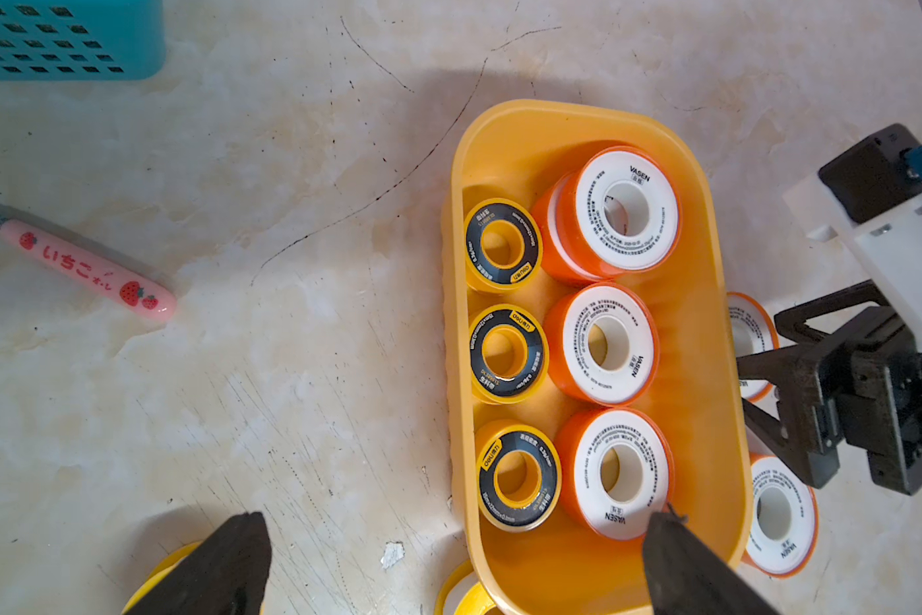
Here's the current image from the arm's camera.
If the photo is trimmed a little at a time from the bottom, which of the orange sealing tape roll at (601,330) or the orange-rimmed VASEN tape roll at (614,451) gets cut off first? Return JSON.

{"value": "the orange-rimmed VASEN tape roll"}

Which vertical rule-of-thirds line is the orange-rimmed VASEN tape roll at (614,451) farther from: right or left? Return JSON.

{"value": "left"}

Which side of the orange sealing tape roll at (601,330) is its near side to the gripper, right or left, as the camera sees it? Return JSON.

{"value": "left"}

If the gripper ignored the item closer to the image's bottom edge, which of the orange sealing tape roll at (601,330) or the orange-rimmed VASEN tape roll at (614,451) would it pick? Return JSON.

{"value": "the orange sealing tape roll"}

